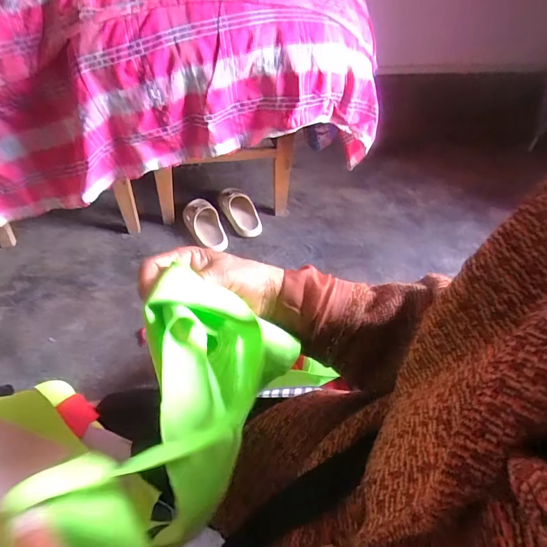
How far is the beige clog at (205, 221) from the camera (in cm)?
122.4
